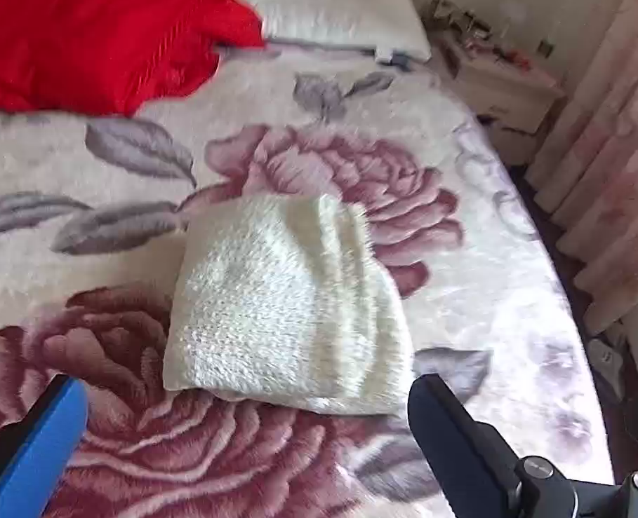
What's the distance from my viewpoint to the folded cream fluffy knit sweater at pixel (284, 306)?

45.3 cm

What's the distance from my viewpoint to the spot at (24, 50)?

59.5 cm

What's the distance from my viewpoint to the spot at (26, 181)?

57.0 cm

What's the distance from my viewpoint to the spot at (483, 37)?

130.8 cm

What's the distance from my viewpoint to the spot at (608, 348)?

119.0 cm

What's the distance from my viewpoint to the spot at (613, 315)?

119.0 cm

